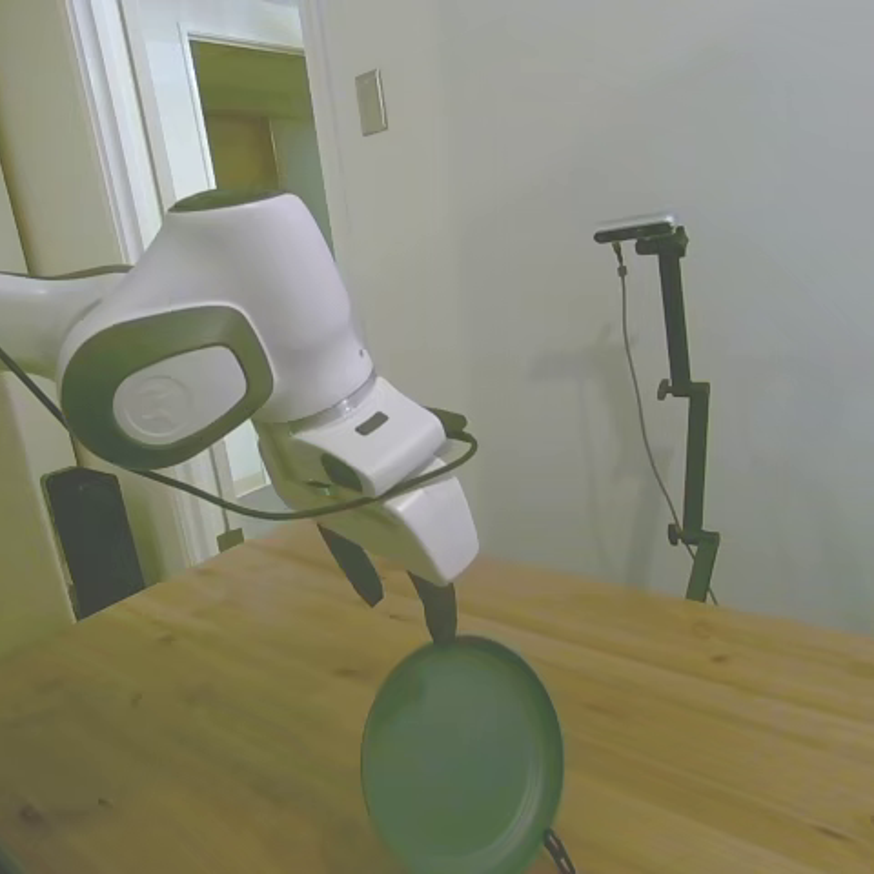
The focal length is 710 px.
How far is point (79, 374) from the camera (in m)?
0.36
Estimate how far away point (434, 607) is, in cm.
50.7
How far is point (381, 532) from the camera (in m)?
0.47
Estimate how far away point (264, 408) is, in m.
0.43
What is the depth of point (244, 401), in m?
0.39
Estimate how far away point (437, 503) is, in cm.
42.8
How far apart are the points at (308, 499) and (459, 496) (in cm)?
14.4
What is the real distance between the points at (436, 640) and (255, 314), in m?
0.28
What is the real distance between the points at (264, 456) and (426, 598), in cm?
16.7
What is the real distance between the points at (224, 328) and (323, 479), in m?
0.12
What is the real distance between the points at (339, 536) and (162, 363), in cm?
23.9
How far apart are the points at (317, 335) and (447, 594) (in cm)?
21.5
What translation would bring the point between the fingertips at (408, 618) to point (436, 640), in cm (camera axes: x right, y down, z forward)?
2.0, 0.4, -4.9
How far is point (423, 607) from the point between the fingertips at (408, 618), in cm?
7.1
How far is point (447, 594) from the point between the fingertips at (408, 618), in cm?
7.4
